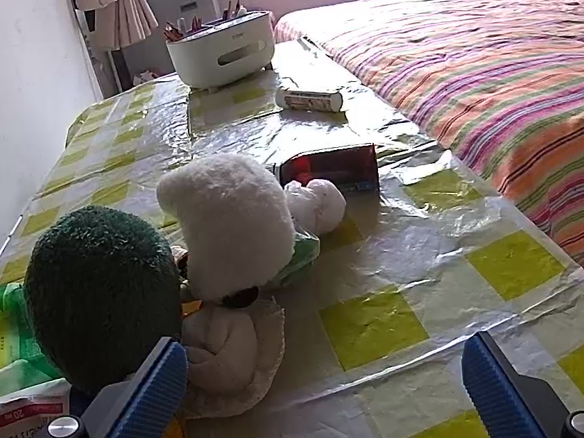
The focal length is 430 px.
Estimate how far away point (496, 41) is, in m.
0.736
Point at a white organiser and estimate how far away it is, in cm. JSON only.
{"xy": [225, 55], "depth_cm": 74.6}
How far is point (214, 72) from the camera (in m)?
0.753
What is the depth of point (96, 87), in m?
1.494
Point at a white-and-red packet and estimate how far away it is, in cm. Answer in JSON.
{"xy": [12, 411], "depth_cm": 18.6}
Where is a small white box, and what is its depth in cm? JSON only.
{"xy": [311, 98], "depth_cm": 58.0}
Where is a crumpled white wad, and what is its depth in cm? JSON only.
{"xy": [320, 202], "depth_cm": 32.0}
